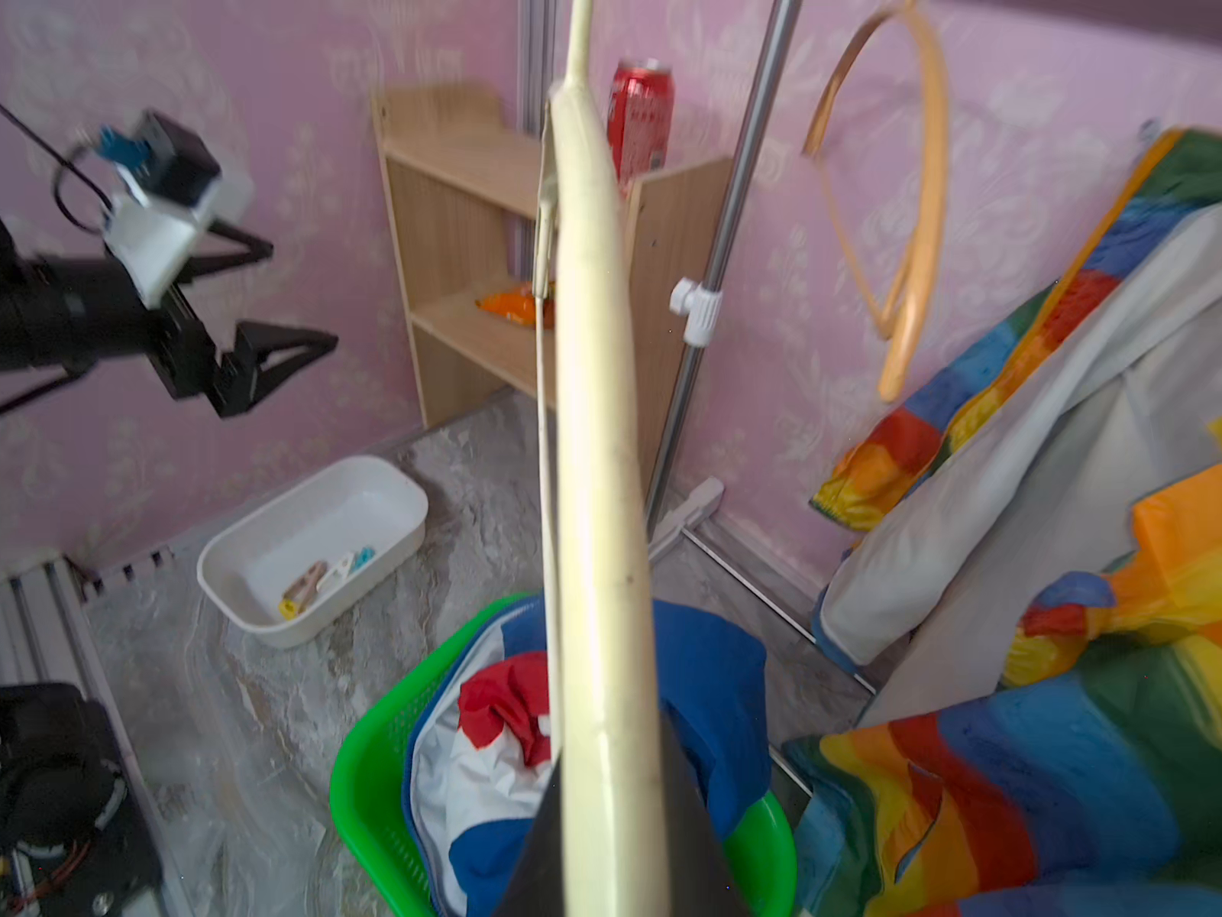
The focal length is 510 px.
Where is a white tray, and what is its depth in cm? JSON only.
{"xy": [360, 504], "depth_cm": 75.5}
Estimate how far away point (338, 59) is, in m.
0.589
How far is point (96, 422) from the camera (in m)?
0.598
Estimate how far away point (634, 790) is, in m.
0.064
